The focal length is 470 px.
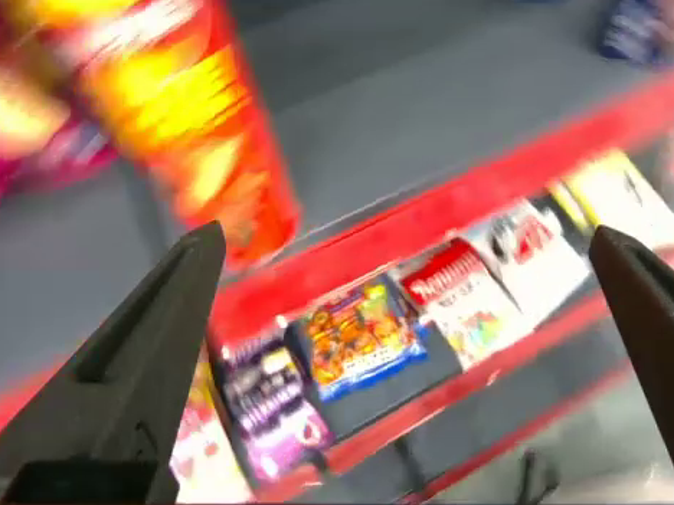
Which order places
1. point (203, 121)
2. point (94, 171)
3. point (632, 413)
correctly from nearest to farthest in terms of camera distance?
point (203, 121)
point (94, 171)
point (632, 413)

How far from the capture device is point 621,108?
321 millimetres

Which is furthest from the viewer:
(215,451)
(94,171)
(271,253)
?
(215,451)

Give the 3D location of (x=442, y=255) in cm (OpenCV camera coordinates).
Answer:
(16.7, 0.6, 71.8)

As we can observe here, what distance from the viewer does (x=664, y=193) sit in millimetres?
775

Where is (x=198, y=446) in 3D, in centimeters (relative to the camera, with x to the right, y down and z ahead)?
(-18.3, 26.0, 63.2)

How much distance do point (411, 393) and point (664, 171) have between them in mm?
578

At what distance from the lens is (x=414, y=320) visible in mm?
692

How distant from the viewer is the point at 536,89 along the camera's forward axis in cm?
35.2

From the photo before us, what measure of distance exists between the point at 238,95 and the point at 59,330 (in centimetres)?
19.6

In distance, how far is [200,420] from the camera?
2.114 ft

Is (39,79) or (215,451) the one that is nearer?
(39,79)

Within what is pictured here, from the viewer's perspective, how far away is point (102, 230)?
354mm

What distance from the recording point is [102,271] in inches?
12.99

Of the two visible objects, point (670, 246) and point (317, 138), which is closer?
point (317, 138)

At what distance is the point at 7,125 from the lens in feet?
1.182

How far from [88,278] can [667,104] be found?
1.431ft

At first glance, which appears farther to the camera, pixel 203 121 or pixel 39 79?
pixel 39 79

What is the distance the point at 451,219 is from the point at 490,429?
32.09 inches

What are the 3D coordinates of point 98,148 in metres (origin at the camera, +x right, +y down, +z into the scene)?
(-0.192, -0.084, 0.398)

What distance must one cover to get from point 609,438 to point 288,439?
2.451 feet

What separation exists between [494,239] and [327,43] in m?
0.410

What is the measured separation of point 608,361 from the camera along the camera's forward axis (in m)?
1.017
